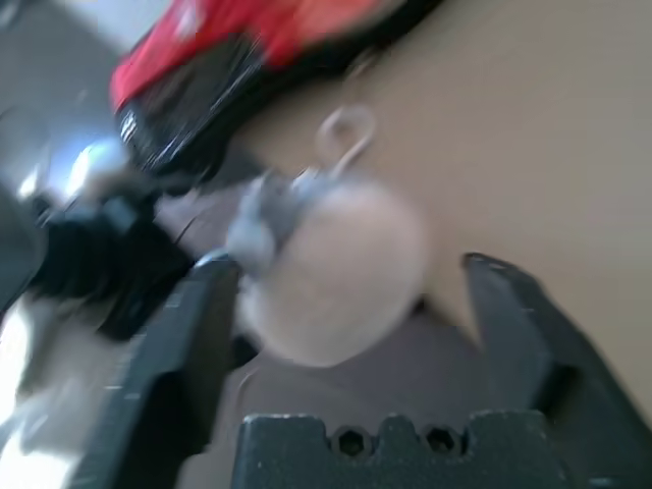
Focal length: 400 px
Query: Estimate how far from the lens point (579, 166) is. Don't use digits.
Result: Sixteen centimetres
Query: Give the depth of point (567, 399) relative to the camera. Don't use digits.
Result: Eight centimetres
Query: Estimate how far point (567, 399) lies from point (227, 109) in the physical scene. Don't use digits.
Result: Twenty-one centimetres
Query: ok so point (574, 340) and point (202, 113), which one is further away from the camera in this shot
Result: Point (202, 113)
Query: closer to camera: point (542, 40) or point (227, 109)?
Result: Point (542, 40)
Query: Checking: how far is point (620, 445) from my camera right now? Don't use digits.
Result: Six centimetres
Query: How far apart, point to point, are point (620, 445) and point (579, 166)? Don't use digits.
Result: Thirteen centimetres
